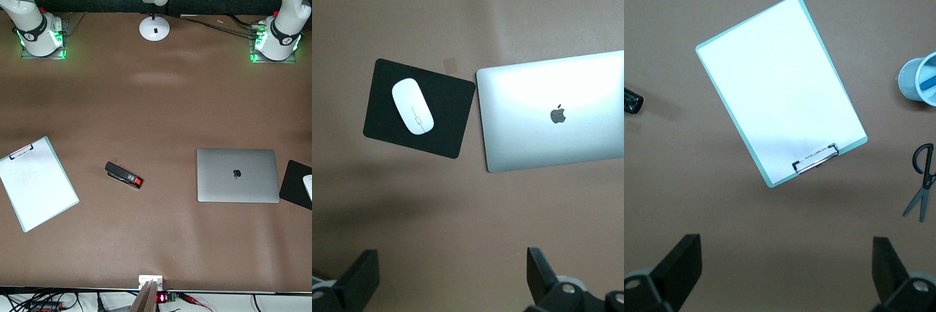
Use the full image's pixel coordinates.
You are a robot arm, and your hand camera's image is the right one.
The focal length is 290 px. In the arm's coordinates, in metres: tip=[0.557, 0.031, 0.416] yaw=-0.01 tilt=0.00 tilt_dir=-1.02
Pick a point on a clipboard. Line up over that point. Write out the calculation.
Clipboard: pixel (780, 90)
Going straight down, the gripper lands at: (800, 142)
Error right in the picture ≈ -0.039 m
Error up in the picture ≈ 0.103 m
Picture right, in the arm's axes = (cos(yaw), sin(yaw)) = (cos(-0.01), sin(-0.01)) = (1.000, -0.010)
Picture up, in the arm's axes = (-sin(yaw), cos(yaw)) = (0.010, 1.000)
Move = error right × picture right + error up × picture up = -0.039 × (1.000, -0.010) + 0.103 × (0.010, 1.000) = (-0.038, 0.103) m
Goal = tip + move = (0.557, 0.031) + (-0.038, 0.103) = (0.519, 0.134) m
Length of the move = √((-0.038)² + 0.103²) = 0.110 m
Lined up before the move (within 0.02 m)? 0.110 ≥ 0.02, so no
